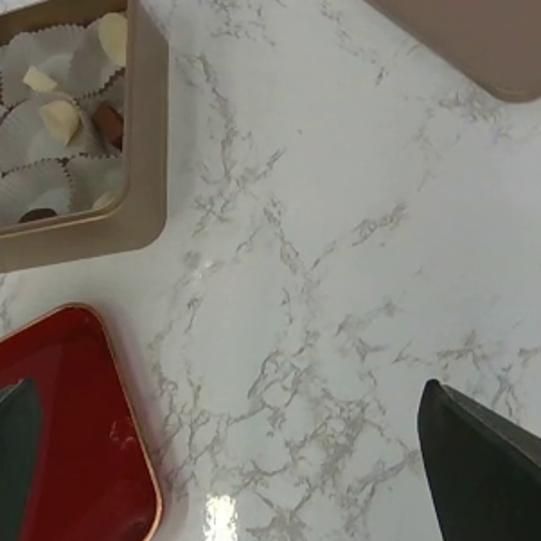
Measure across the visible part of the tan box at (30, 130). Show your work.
Physical size ≈ 19.8 cm
Opposite edges: (30, 6), (30, 266)
Apparent size = 266 - 6 = 260 px
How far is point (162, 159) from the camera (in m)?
0.487
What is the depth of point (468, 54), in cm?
44.7
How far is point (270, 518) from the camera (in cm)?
39.7
